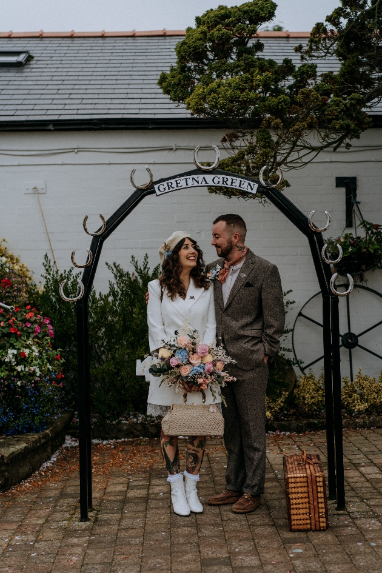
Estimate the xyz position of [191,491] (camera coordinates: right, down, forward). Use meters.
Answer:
(0.01, 1.44, 4.13)

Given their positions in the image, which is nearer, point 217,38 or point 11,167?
point 217,38

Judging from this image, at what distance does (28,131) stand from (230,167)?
8.90 feet

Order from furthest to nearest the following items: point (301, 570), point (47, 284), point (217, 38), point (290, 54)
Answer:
point (290, 54) > point (47, 284) > point (217, 38) > point (301, 570)

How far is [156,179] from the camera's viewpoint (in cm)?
679

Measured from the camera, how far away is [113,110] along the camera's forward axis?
22.6 ft

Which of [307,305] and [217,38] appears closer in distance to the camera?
[217,38]

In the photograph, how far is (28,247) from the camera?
266 inches

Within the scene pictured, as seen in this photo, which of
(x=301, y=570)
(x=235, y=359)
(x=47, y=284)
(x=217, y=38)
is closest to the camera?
(x=301, y=570)

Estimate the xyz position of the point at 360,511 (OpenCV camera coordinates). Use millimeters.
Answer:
(1161, 1541, 4023)

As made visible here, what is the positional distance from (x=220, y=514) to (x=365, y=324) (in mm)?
3576

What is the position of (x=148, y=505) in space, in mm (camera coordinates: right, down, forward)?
(-314, 1610, 4320)

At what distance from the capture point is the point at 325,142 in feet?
21.9

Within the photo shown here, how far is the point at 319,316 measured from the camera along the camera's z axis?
687 centimetres

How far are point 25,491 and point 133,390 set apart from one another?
1.64m

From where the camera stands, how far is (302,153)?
6793 mm

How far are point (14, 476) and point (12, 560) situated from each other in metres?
1.29

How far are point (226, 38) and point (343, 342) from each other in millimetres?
3586

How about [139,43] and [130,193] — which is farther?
[139,43]

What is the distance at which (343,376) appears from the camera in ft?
22.4

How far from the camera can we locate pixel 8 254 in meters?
6.66

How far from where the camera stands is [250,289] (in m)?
4.06

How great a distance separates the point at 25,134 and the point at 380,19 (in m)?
3.99
